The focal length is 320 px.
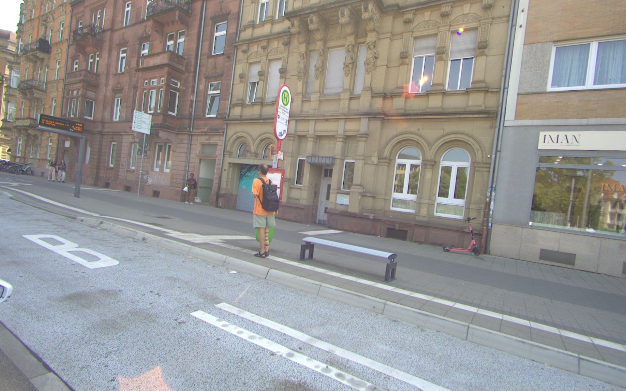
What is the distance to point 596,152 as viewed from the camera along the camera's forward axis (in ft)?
32.2

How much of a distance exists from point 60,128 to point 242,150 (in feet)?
27.3

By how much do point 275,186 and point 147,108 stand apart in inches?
719

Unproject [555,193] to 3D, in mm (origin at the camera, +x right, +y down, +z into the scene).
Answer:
(11157, -466, 14872)

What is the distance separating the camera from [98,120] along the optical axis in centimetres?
2557

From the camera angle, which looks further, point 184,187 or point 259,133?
point 184,187

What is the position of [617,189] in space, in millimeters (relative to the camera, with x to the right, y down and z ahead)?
(12982, -609, 13776)

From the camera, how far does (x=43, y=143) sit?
103ft

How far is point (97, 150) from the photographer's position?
1005 inches

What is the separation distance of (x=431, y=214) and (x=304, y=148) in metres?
6.61

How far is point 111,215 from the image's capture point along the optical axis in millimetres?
10326

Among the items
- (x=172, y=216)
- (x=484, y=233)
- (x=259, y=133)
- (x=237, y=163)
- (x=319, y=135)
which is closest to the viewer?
(x=484, y=233)

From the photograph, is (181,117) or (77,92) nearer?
(181,117)

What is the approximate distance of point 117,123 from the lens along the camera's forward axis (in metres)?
24.6

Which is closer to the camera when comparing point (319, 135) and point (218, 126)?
point (319, 135)

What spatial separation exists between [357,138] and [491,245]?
21.8ft

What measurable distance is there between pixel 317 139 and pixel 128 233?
947 cm

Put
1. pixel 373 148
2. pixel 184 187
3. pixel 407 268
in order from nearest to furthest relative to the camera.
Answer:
pixel 407 268 → pixel 373 148 → pixel 184 187

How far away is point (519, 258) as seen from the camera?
10.7 meters

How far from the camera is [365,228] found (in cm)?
1315

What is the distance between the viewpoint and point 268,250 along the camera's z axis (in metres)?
6.60

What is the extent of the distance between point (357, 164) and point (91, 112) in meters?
26.3

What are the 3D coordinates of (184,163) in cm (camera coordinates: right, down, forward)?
(-795, -242, 1973)
